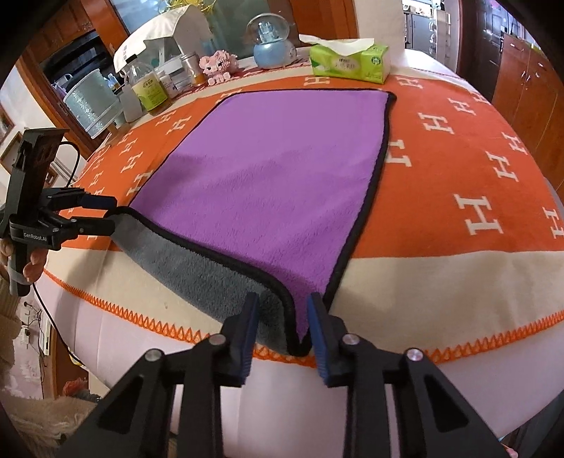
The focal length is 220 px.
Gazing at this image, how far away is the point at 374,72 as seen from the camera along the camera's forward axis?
24.8 centimetres

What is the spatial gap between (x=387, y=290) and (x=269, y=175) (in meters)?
0.15

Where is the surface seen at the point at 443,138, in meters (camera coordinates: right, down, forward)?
(0.197, -0.126, 0.185)

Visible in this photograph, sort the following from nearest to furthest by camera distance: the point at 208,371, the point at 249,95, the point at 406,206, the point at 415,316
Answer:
1. the point at 208,371
2. the point at 415,316
3. the point at 406,206
4. the point at 249,95

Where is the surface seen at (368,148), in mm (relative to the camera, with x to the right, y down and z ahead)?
(86, -94, 190)

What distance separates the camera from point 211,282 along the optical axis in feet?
0.50

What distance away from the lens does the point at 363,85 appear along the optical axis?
27.1 cm

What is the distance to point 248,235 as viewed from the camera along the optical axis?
17.8 cm

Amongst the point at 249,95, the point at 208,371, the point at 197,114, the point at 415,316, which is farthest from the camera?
the point at 197,114

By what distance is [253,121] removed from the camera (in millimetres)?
260

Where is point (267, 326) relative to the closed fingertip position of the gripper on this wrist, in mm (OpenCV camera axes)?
(-11, 17, 0)

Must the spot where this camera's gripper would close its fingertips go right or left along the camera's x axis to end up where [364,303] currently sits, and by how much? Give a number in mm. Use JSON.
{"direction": "right", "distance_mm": 55}

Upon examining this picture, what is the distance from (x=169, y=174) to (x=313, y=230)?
21.5 centimetres

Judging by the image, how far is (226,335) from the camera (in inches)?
3.33

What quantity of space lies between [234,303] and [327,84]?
1.193 ft

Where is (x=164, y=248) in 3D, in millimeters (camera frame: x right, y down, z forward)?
(-111, 6, 180)

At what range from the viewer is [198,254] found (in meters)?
0.17

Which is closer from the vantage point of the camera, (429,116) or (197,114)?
(429,116)

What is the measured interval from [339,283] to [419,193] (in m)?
0.11

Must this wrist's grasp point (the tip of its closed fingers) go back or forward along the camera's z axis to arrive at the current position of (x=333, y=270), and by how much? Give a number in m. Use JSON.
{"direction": "forward", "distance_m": 0.020}

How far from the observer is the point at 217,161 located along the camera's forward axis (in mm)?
236

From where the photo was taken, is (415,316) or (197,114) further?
(197,114)

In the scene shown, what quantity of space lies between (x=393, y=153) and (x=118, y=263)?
13.48 inches

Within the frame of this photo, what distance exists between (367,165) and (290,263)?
0.12 meters

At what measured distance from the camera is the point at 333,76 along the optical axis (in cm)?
30.2

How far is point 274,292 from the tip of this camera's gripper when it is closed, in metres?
0.009

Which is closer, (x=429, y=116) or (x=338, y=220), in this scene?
(x=338, y=220)
